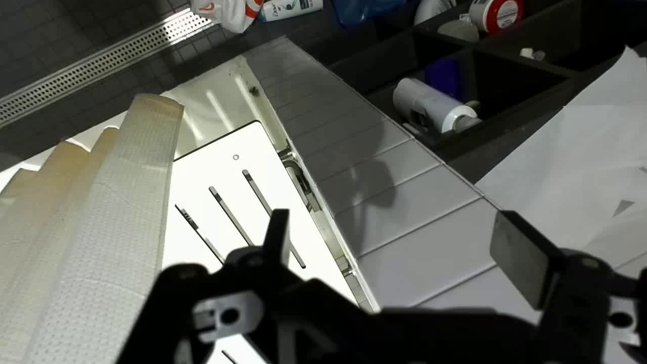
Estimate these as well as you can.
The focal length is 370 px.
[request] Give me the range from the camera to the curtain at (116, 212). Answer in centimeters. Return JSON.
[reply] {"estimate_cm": 62}
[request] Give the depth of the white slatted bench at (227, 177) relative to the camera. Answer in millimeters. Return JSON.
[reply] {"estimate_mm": 894}
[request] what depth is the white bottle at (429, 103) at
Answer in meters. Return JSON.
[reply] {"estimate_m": 0.71}
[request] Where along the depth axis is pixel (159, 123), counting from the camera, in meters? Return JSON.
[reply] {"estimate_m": 0.94}
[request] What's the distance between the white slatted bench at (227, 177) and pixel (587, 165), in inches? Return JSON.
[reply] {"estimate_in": 28}
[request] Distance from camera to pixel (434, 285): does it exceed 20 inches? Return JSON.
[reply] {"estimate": false}
